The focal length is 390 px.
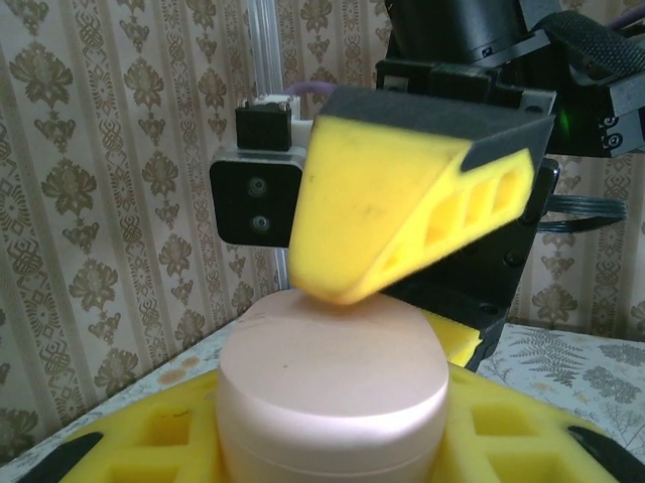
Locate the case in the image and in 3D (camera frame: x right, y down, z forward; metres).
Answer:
[332, 392], at (0.001, 0.022, 0.058)

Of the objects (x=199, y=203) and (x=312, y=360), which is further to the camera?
(x=199, y=203)

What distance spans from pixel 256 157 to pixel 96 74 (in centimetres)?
49.9

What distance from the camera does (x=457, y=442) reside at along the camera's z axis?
5.8 cm

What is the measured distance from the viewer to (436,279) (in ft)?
0.487

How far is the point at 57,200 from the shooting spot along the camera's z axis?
49.2 cm

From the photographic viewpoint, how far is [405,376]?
0.209ft

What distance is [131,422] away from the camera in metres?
0.065

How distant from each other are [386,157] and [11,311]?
54.5cm

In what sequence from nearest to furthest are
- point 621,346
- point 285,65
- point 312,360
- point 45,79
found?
point 312,360 < point 45,79 < point 621,346 < point 285,65

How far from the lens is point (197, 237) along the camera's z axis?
2.281 ft

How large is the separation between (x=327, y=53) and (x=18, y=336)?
0.667 meters

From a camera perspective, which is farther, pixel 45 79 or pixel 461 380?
pixel 45 79

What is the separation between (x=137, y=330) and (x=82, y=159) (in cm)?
26.1

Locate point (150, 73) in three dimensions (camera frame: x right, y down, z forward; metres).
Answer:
(-0.268, -0.257, 0.595)

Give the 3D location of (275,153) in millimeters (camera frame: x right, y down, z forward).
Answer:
(-21, -36, 160)

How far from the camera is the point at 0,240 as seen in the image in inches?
17.41

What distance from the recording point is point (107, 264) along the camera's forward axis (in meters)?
0.552
